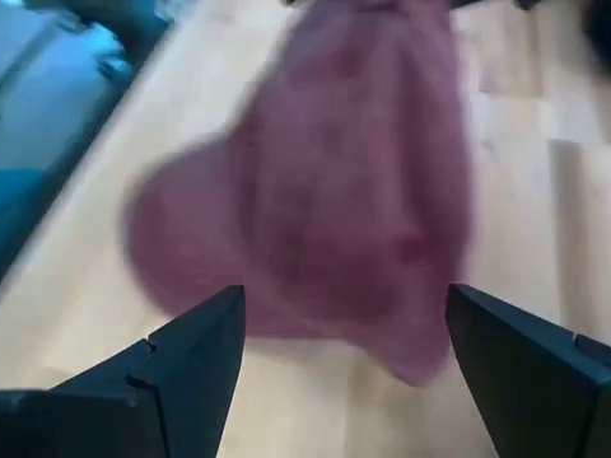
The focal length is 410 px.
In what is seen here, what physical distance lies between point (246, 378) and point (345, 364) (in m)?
0.05

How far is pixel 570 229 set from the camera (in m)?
0.23

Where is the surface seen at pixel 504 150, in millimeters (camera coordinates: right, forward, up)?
(133, 273, 52)

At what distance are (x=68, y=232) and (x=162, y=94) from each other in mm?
140

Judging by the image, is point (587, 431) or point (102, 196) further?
point (102, 196)

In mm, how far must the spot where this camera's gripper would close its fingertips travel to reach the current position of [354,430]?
111

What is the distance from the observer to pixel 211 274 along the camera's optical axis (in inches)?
9.52

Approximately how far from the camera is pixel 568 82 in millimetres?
300

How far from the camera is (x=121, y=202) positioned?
0.922 feet

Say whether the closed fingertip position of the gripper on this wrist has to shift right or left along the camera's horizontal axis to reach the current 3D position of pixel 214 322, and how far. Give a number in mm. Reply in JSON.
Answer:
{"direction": "left", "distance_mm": 30}

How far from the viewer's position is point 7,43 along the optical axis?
75.77 inches

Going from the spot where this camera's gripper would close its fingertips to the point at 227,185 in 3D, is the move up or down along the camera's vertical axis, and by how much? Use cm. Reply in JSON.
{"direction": "up", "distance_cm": 4.8}

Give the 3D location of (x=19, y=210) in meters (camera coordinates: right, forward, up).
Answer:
(-0.193, 0.278, 0.012)

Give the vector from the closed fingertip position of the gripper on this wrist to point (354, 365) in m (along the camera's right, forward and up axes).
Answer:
(0.013, 0.097, -0.050)

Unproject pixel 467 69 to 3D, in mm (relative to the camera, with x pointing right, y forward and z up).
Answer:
(128, 322, 126)

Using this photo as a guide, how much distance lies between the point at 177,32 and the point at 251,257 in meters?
0.26

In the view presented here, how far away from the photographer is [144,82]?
13.88 inches

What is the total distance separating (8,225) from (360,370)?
0.24 m

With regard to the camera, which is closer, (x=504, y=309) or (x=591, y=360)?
(x=591, y=360)

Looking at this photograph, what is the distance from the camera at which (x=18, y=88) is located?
172.2 centimetres

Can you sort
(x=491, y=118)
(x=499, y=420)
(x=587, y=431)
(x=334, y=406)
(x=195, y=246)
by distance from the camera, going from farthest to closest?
1. (x=491, y=118)
2. (x=195, y=246)
3. (x=334, y=406)
4. (x=499, y=420)
5. (x=587, y=431)

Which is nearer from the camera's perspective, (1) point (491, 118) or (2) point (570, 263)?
(2) point (570, 263)

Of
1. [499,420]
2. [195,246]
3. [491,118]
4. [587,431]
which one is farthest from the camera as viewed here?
[491,118]

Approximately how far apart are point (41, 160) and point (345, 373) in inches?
63.72

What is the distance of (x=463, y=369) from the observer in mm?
97

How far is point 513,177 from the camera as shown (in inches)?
10.25
